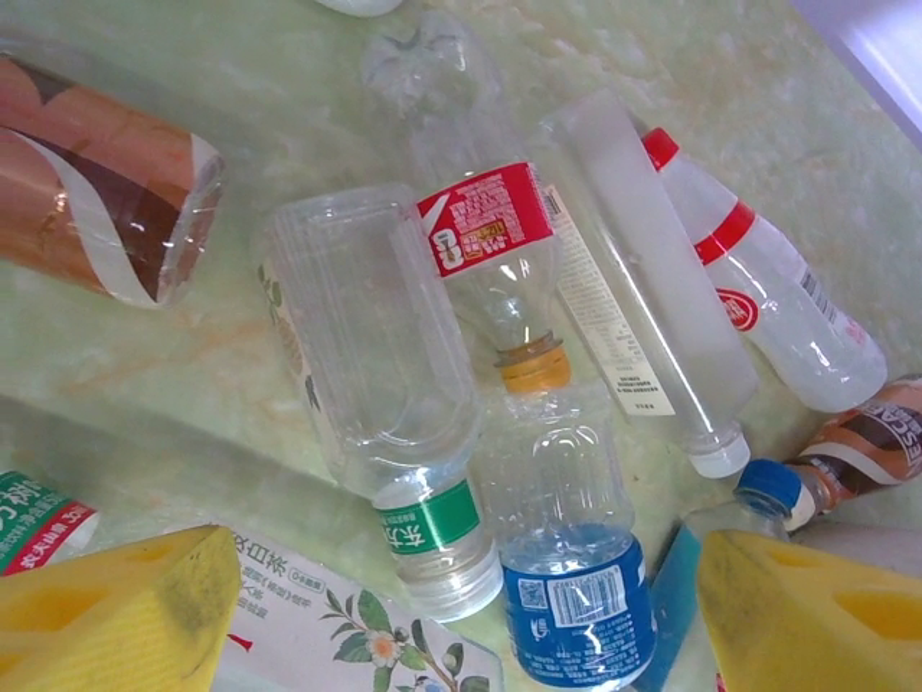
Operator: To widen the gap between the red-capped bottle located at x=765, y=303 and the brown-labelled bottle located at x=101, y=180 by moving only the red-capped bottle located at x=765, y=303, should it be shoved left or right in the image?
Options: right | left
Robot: right
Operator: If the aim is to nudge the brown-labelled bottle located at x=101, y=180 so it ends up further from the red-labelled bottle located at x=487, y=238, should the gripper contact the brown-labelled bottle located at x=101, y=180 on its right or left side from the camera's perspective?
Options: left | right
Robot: right
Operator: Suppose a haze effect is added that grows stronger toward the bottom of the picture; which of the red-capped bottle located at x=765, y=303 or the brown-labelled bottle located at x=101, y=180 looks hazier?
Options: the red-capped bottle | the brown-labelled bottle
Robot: the red-capped bottle
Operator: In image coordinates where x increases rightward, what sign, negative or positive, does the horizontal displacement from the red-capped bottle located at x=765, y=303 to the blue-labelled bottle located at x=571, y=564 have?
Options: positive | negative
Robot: negative
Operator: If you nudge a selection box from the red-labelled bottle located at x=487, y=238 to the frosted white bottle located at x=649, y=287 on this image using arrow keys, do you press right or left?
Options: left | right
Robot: right
